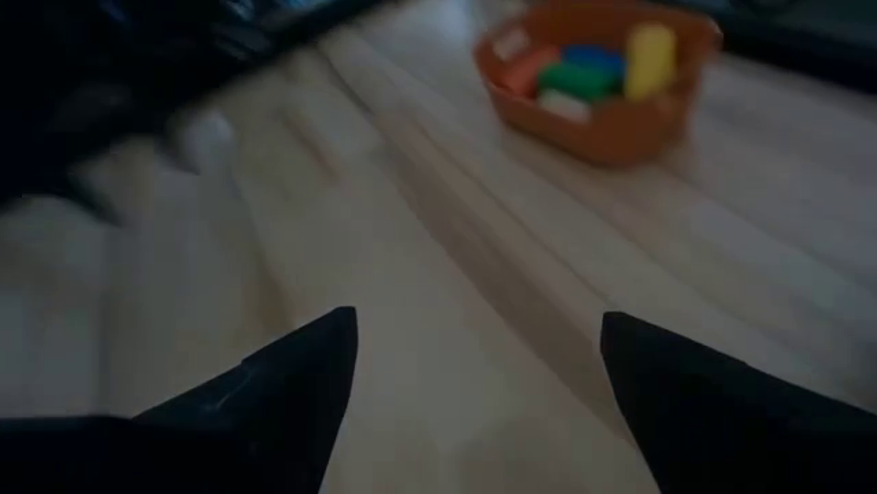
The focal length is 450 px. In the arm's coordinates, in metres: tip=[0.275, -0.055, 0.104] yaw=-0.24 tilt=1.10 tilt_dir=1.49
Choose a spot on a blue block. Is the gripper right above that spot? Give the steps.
Blue block: at (589, 55)
Where the gripper would land: (547, 464)
Error right in the image: about 0.078 m
Error up in the image: about 0.274 m
Image right, in the arm's axes = (cos(yaw), sin(yaw)) = (cos(-0.24), sin(-0.24)) = (0.971, -0.238)
Image up, in the arm's axes = (-sin(yaw), cos(yaw)) = (0.238, 0.971)
Move = error right * image right + error up * image up = 0.078 * (0.971, -0.238) + 0.274 * (0.238, 0.971) = (0.141, 0.247) m
New position = tip + move = (0.275, -0.055) + (0.141, 0.247) = (0.416, 0.192) m
Length of the move = sqrt(0.141^2 + 0.247^2) = 0.284 m
Lined up (within 0.02 m)? 0.284 >= 0.02, so no
